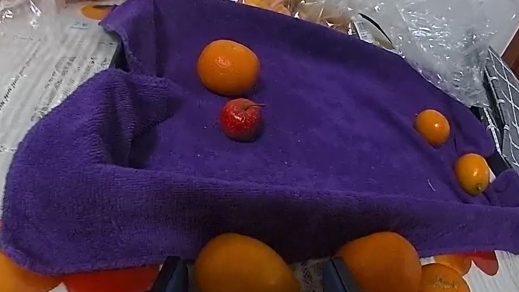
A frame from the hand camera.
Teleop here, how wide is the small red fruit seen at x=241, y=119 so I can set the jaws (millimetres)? 24 millimetres.
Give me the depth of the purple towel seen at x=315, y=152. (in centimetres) 20.2 centimetres.
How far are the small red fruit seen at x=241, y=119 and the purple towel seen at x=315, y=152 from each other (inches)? 2.1 inches.
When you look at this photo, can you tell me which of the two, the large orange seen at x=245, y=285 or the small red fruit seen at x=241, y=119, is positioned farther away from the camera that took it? The small red fruit.
